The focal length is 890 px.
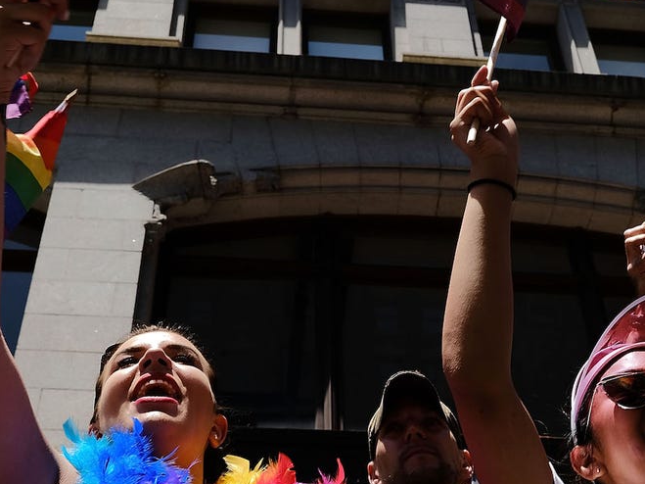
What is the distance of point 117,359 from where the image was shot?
11.6 ft

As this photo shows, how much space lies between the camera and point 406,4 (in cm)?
1256

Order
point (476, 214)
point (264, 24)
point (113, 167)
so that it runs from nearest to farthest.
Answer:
point (476, 214), point (113, 167), point (264, 24)

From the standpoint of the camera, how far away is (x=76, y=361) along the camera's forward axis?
794 cm

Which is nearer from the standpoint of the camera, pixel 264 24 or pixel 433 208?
pixel 433 208

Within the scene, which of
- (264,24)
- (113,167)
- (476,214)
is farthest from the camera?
(264,24)

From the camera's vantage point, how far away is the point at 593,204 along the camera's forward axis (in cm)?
1054

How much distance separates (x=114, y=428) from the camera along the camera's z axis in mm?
3224

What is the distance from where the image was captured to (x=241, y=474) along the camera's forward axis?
363 cm

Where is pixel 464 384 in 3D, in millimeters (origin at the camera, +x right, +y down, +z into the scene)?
(406, 407, 2544)

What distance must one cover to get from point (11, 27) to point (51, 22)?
145 millimetres

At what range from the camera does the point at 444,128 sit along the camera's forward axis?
10.8 m

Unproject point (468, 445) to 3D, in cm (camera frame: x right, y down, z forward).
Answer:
(43, 60, 265)

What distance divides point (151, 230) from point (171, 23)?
152 inches

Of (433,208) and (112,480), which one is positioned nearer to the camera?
(112,480)

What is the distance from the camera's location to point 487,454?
2545mm

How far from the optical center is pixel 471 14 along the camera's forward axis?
12.7 m

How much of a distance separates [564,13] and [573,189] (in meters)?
3.93

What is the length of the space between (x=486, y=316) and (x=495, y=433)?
0.33 metres

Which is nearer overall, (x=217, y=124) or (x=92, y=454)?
(x=92, y=454)

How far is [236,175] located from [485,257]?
7.44 metres

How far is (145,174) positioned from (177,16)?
3284 millimetres

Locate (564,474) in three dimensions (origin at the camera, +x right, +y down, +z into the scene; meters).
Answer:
(2.04, 1.96, 7.52)
